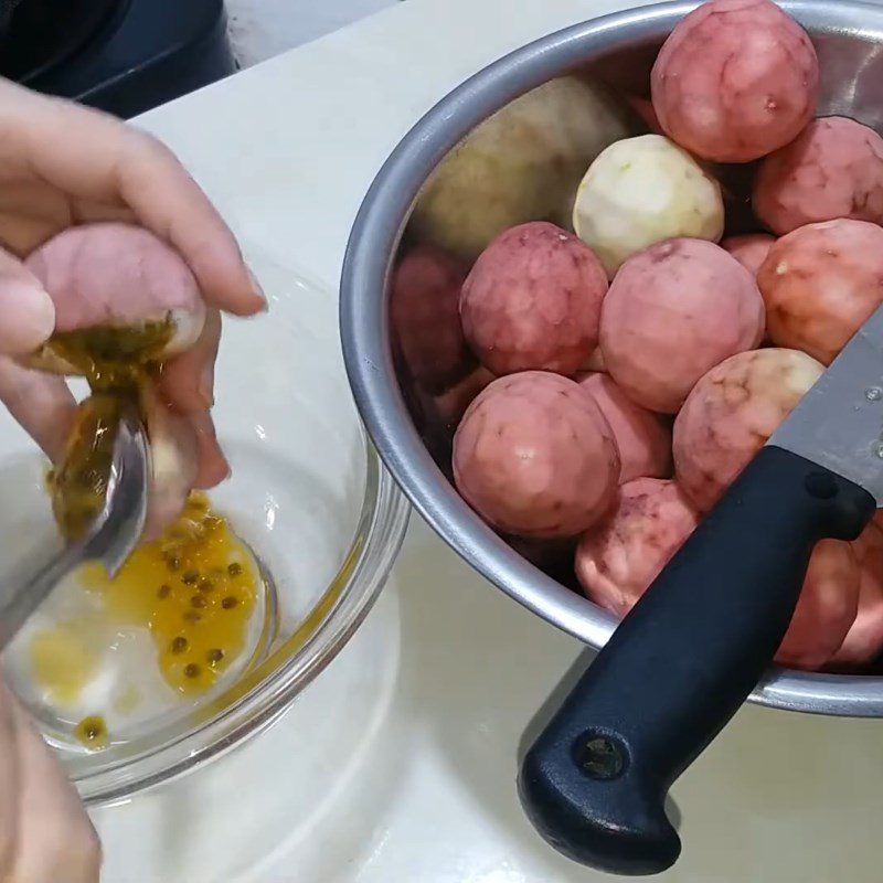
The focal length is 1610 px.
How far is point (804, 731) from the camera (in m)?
0.547
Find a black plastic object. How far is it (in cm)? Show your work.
Position in the image: (681, 665)
Endpoints: (559, 850), (817, 466)
Span in pixels = √((817 − 559)² + (850 − 466)²) = 463 px
True span ≈ 12.5 cm
Depth = focal length × true span ÷ span in pixels = 1610 × 12.5 ÷ 463 = 43.5 cm
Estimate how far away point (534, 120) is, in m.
0.573
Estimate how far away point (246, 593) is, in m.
0.602
